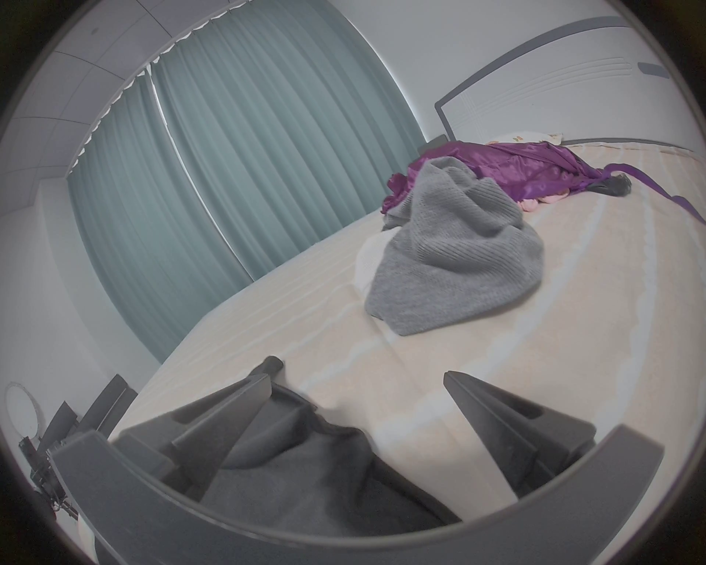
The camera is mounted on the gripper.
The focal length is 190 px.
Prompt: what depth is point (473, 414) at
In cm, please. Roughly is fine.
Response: Close to 6cm.

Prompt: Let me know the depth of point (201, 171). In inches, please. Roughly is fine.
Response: Depth: 40in.

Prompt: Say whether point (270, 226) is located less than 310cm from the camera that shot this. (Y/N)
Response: Y.

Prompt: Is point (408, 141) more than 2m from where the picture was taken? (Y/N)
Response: N.

